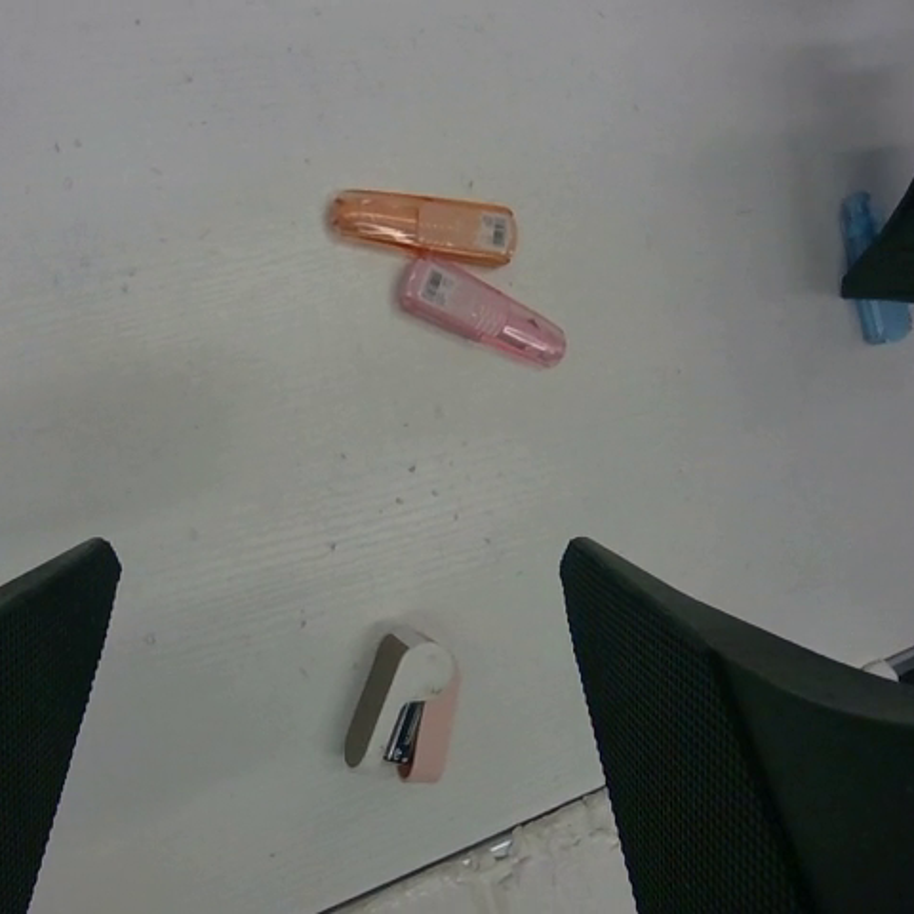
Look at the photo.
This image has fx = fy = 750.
Input: Should the TCP slide left or right to align with the translucent orange highlighter at <476, 233>?
Output: right
Input: What's the fingertip-to-target distance if the target is the pink highlighter at <438, 294>, in millimeters?
Output: 205
Input: Would the hand remain short of the translucent orange highlighter at <476, 233> following a 100 mm forward move along its axis? True or false?
Output: true
